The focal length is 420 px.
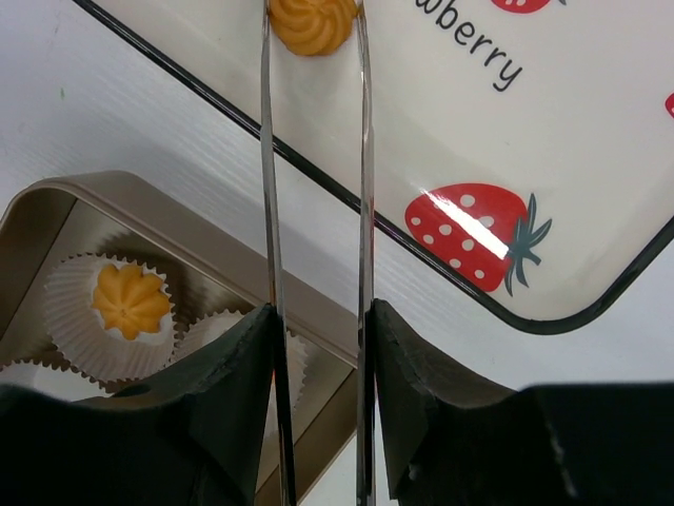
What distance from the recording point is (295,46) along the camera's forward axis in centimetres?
20.2

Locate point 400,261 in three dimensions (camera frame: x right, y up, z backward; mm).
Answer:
(36, -4, -241)

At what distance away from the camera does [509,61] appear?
0.213 m

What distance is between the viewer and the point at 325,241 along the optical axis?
23.6 centimetres

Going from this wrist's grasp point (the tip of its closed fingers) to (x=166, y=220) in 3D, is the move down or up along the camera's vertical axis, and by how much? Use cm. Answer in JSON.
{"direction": "up", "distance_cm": 3.6}

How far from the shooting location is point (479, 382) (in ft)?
0.253

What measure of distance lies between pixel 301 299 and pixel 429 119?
11.6 centimetres

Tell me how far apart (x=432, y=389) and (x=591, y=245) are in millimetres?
216

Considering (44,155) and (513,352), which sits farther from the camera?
(513,352)

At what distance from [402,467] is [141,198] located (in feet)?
0.574

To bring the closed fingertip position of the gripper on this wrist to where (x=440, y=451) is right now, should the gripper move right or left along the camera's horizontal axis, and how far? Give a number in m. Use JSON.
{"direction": "right", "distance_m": 0.018}

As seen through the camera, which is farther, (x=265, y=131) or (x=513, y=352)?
(x=513, y=352)

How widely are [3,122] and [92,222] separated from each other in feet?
0.210

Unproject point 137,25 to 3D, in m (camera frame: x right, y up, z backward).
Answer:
(-0.097, 0.111, -0.199)

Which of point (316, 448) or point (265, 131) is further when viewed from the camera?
point (316, 448)

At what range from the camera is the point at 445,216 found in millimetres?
233

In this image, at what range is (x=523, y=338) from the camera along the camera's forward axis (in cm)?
25.8

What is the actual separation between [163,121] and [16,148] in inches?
3.08

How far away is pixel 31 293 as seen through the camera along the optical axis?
233 mm

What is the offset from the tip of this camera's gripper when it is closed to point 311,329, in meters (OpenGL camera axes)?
(-0.008, -0.015, -0.044)

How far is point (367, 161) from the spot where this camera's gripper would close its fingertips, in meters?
0.102

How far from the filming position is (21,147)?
0.214 metres

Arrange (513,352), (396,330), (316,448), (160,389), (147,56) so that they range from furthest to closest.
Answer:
(513,352)
(316,448)
(147,56)
(396,330)
(160,389)

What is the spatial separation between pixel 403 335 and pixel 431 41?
16.7cm

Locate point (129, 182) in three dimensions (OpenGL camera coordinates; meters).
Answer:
(-0.105, 0.036, -0.207)

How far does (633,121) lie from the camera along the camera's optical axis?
22.3cm

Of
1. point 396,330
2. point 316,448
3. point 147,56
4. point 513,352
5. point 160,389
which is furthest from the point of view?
point 513,352
